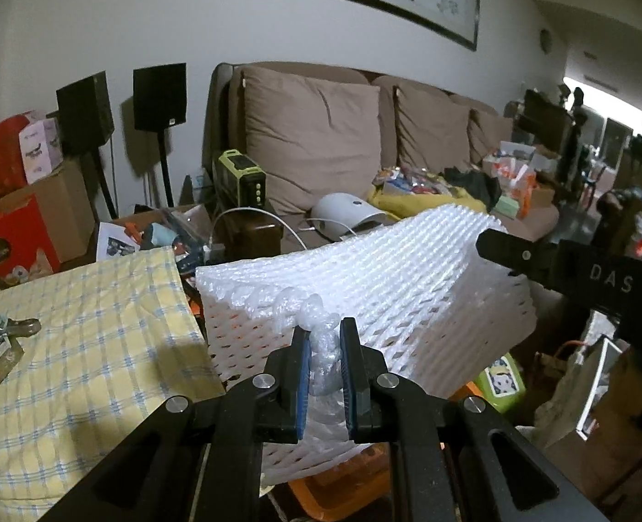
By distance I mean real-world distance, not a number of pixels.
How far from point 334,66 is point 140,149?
2.997 ft

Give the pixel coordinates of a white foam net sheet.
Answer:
[371,275]

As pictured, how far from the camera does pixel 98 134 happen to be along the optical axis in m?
0.558

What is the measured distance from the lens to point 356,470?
0.244 m

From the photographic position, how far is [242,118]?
0.848 metres

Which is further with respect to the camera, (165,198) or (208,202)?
(165,198)

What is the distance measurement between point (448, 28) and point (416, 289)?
192.3 centimetres

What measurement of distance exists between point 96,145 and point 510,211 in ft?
5.272

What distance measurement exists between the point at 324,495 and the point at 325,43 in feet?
4.695

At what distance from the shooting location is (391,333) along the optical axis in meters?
0.136

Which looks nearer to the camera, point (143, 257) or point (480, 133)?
point (143, 257)

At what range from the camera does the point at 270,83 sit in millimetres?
791

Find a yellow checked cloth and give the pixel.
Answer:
[79, 325]

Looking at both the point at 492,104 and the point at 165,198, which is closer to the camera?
the point at 165,198

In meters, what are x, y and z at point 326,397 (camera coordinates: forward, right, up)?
(0.112, 0.002, -0.059)

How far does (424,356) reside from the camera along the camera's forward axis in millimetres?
133

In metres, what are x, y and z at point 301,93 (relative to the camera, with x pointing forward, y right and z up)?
(0.844, -0.069, 0.569)

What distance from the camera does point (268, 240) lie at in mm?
504

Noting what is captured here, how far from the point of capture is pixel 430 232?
6.93 inches
